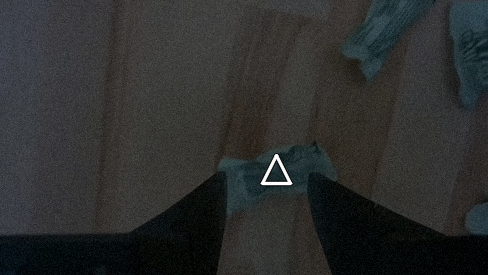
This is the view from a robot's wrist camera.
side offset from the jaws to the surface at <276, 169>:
right by 0.4 centimeters
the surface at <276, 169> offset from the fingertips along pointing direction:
0.8 centimeters
